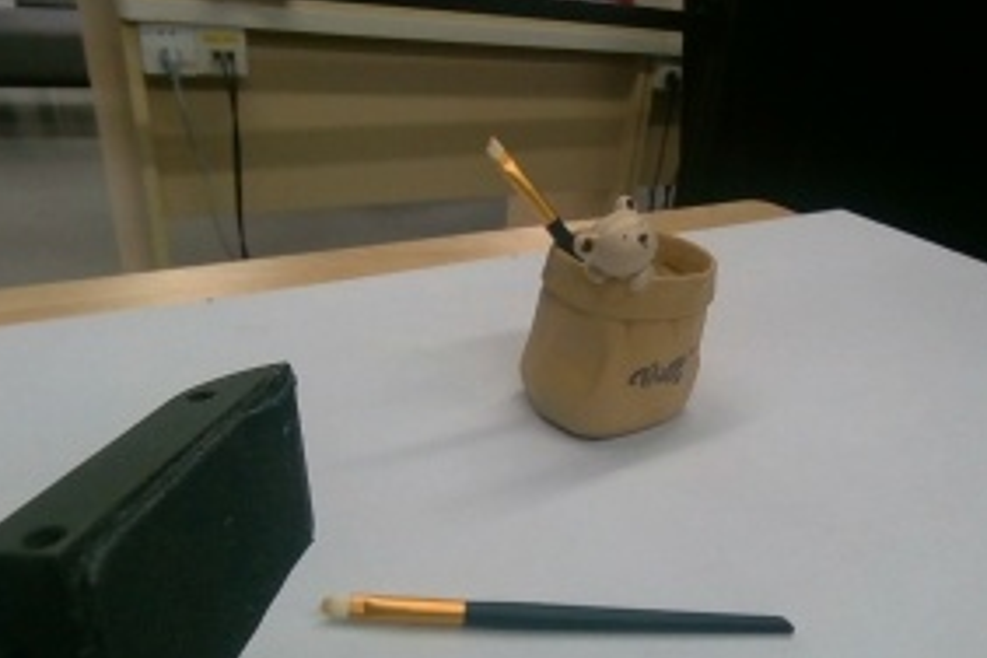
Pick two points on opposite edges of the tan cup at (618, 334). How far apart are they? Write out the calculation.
Real span ≈ 7.4 cm
Opposite edges: (537, 319), (698, 350)
Span in the image = √((698 - 537)² + (350 - 319)²) = 164 px
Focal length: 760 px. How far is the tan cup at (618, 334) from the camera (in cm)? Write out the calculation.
Depth = focal length · real span / span in the image = 760 · 7.4 / 164 = 34.3 cm
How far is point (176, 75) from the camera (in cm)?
135.3
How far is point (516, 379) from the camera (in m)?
0.381
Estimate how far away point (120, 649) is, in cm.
5.9
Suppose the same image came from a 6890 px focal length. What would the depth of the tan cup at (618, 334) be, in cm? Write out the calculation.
Depth = focal length · real span / span in the image = 6890 · 7.4 / 164 = 310.9 cm
